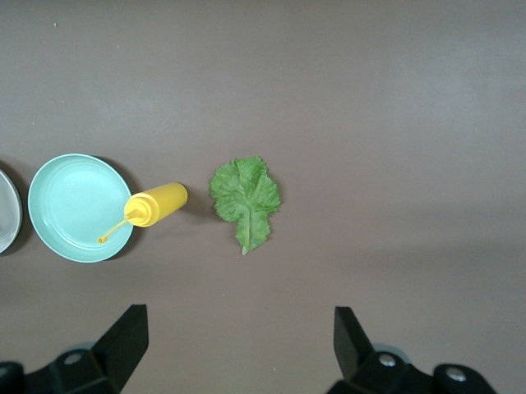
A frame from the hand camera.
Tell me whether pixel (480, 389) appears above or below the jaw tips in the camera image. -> Below.
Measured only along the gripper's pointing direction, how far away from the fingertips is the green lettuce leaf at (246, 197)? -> 386 millimetres.
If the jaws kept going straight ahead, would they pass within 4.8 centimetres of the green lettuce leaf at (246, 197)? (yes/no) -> Yes.
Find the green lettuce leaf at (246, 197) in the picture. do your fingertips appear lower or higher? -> Lower.
